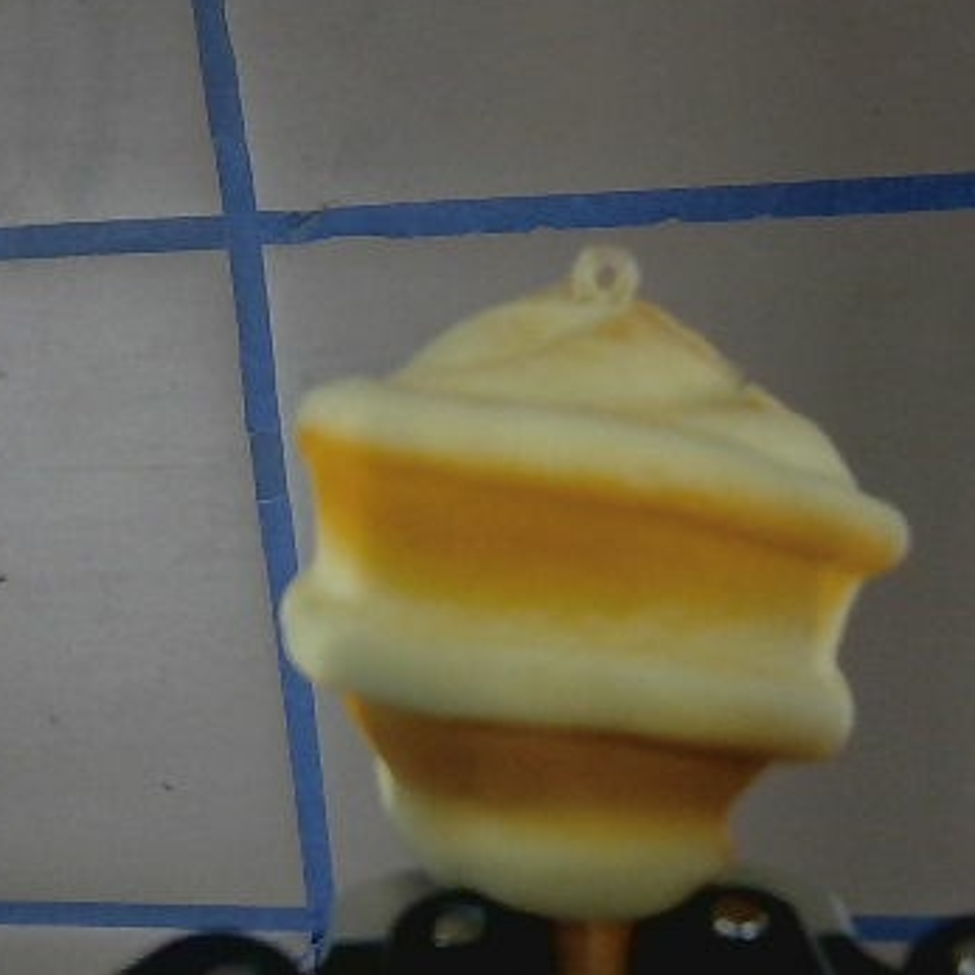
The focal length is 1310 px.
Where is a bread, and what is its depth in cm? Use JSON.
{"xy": [583, 616], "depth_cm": 10.8}
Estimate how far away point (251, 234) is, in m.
0.378
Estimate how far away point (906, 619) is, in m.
0.391
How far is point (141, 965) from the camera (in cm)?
10.8
